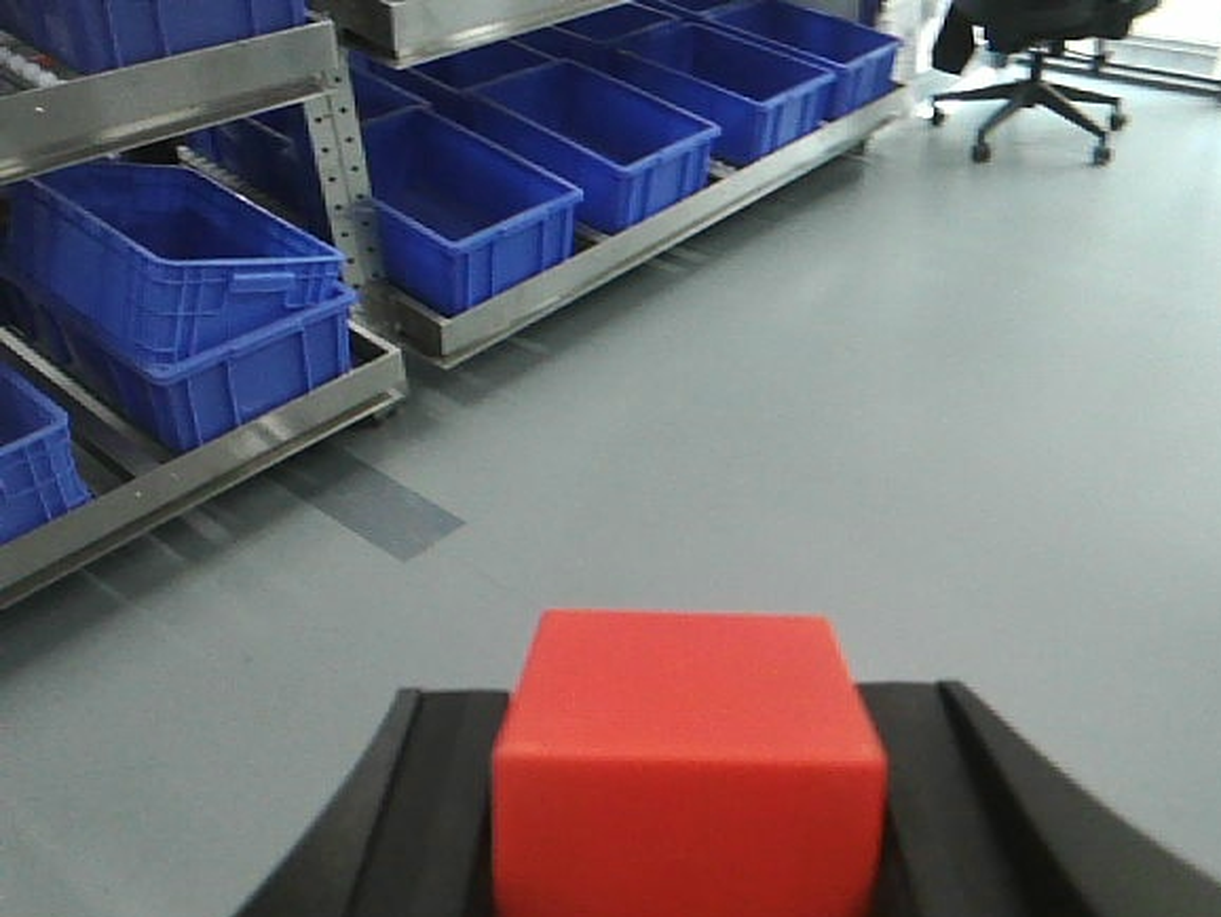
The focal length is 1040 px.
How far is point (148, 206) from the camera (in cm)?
185.9
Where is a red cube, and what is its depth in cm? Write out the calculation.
Location: (691, 765)
Opposite edges: (493, 812), (881, 812)
Size in the image = 881 - 493 = 388 px
Actual size ≈ 3.3 cm
Distance = focal length * actual size / size in the image = 1040 * 3.3 / 388 = 8.8 cm
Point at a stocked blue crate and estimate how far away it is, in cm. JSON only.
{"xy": [172, 284], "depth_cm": 151.3}
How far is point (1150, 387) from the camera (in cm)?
205.7
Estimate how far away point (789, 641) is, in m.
0.107
